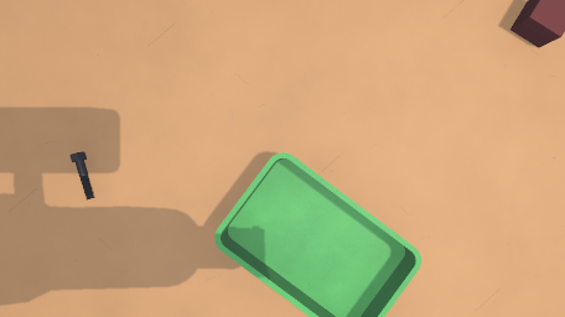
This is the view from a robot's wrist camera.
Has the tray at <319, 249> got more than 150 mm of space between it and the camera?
Yes
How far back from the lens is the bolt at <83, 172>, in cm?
29.0
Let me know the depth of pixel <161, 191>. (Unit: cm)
29.5
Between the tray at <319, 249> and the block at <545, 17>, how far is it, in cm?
22.5
